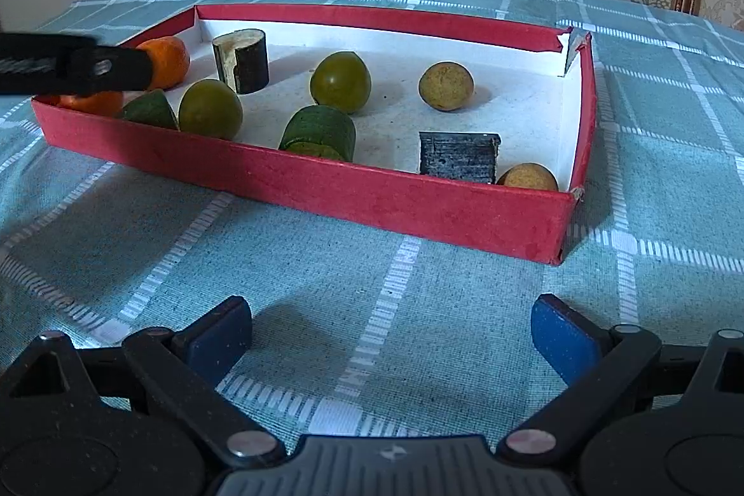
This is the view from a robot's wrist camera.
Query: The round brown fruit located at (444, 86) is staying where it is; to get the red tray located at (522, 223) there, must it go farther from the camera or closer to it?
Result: farther
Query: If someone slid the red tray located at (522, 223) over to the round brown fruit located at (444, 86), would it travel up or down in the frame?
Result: up
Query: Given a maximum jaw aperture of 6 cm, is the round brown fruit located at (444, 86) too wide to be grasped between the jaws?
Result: No
